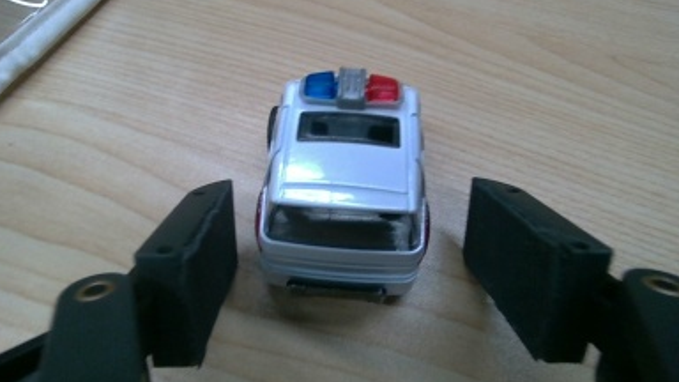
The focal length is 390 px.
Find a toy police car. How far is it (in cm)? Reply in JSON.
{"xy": [342, 221], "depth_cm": 8.2}
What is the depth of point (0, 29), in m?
0.154
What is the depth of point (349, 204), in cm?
7.8
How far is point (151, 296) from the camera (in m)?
0.063
